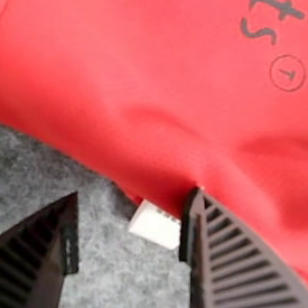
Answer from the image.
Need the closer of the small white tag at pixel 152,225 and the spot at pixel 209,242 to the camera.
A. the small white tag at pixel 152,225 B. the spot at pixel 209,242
B
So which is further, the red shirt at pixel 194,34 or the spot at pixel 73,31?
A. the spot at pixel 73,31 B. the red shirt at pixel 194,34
B
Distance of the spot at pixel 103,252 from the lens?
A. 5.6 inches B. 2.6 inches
A
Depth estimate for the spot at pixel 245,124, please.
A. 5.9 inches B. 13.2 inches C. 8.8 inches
A
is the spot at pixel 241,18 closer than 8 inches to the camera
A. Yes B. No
A
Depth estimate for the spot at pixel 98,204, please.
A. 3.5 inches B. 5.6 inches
B
